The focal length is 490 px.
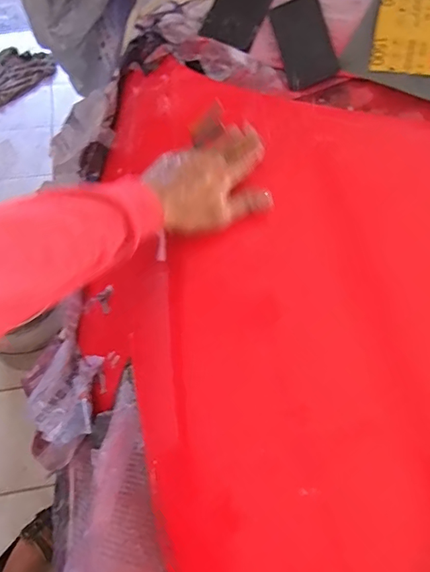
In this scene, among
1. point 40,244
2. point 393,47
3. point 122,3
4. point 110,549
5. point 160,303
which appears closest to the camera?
point 40,244

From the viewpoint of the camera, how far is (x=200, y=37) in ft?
2.230

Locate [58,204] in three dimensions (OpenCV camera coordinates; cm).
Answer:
(-13.6, -7.1, 41.8)

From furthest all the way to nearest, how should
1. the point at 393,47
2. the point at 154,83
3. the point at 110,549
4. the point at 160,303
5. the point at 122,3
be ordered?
the point at 122,3 → the point at 154,83 → the point at 393,47 → the point at 160,303 → the point at 110,549

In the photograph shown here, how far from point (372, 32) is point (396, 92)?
3.47 inches

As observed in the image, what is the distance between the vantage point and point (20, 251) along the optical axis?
384 millimetres

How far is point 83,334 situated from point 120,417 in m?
0.153

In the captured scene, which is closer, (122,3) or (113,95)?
(113,95)

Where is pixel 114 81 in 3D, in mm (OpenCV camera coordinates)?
(-161, -328, 767)

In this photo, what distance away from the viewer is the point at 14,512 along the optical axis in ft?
4.225

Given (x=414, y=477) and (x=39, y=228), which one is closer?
(x=39, y=228)

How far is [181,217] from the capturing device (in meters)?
0.500

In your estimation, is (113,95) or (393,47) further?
(113,95)

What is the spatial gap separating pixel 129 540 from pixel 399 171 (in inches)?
19.59

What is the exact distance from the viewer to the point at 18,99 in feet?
7.056

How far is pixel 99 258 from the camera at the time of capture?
0.451 meters

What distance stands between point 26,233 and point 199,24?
1.602ft

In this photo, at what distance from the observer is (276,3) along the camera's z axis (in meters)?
0.675

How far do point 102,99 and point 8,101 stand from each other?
65.54 inches

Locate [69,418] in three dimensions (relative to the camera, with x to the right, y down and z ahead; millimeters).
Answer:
(-166, 151, 555)

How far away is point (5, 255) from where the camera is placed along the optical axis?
1.224 ft

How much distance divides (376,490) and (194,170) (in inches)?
14.22

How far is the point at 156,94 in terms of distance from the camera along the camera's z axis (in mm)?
699
